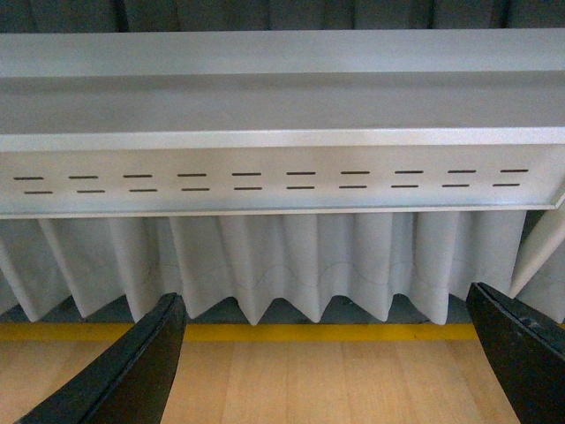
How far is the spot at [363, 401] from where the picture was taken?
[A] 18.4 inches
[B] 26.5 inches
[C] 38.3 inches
[B]
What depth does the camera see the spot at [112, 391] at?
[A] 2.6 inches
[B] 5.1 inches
[A]
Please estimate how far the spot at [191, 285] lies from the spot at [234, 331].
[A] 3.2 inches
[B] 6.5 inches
[B]
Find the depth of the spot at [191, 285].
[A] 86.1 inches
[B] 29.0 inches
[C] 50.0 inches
[B]
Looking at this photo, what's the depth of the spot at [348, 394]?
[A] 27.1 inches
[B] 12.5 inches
[A]
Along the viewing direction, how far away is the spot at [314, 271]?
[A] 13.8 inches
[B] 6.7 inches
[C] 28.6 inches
[C]
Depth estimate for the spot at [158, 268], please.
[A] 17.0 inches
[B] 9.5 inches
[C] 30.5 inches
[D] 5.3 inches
[C]
